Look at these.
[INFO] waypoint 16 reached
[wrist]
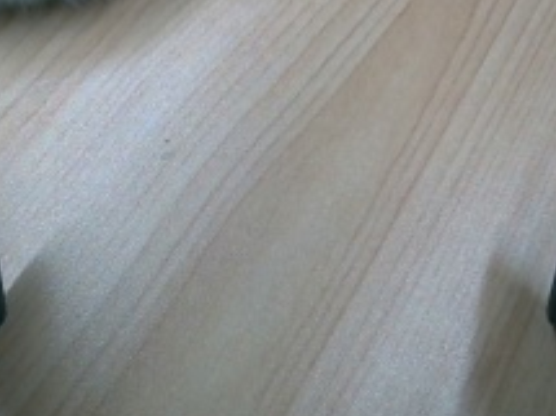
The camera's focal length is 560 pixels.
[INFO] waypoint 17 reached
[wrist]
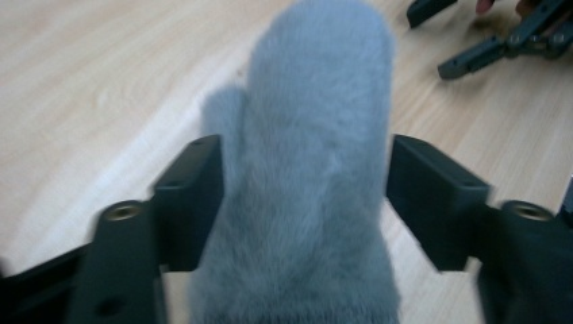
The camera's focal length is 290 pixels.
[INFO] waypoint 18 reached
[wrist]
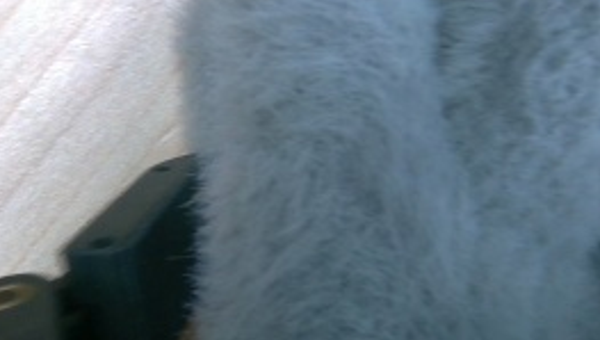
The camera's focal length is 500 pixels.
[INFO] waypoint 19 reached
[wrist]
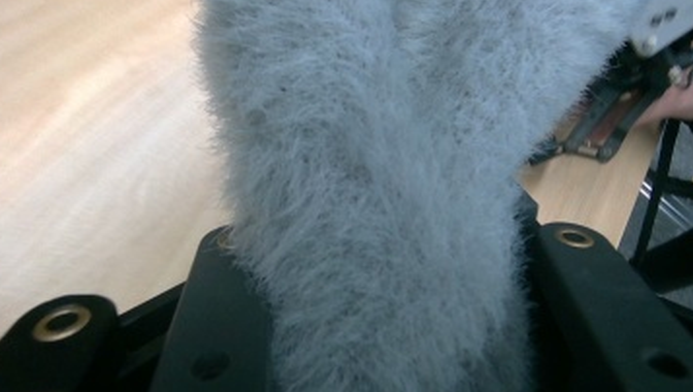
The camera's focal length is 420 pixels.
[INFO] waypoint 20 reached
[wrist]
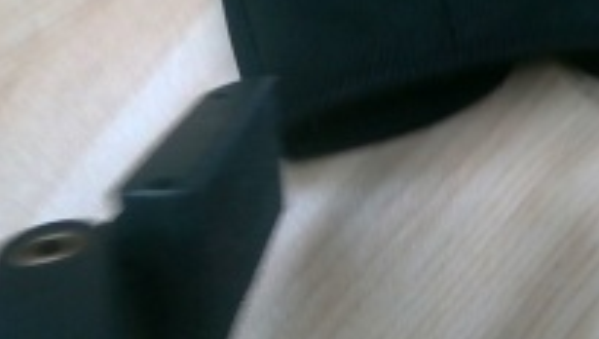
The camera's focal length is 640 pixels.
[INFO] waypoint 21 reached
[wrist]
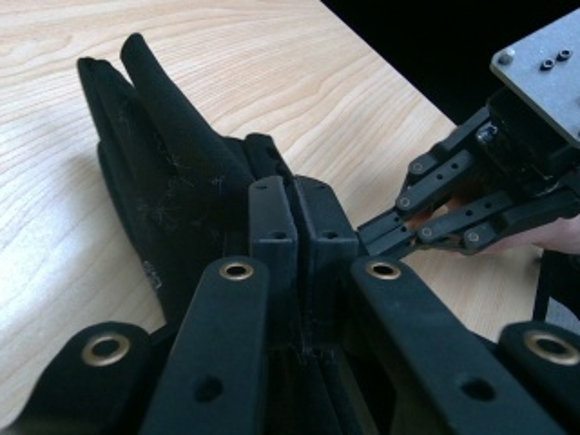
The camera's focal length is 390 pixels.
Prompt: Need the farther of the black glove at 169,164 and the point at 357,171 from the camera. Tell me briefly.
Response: It would be the point at 357,171.

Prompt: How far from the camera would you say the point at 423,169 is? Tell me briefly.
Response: Its depth is about 22.9cm.

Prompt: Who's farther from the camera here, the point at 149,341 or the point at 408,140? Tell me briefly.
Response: The point at 408,140, it's more distant.

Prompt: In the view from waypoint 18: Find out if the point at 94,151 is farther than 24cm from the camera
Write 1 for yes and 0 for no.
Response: 0

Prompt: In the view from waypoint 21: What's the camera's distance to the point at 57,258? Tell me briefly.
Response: 16.2cm from the camera.

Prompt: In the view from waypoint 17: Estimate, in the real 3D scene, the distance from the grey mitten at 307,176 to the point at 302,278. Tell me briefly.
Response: I'd say 3.8cm.

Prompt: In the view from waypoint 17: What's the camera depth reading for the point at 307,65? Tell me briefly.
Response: I'd estimate 14.3cm.

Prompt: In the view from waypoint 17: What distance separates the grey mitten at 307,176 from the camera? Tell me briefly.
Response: Approximately 11.5cm.

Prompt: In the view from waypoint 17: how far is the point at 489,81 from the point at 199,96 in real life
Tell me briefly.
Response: roughly 24.1cm

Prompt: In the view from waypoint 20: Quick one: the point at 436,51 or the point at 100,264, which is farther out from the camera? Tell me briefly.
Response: Looks like the point at 436,51.

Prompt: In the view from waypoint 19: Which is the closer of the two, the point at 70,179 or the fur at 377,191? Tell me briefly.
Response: That would be the fur at 377,191.

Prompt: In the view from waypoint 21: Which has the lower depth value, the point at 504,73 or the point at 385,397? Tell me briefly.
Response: The closer one is the point at 385,397.

